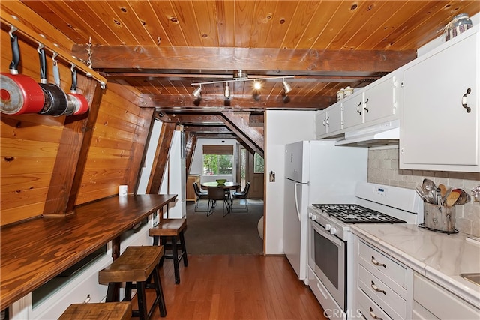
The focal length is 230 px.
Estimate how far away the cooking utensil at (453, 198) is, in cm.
153.1
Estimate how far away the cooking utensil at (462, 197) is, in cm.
151.4
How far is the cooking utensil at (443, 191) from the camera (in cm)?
161.8
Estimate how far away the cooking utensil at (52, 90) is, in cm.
116.3
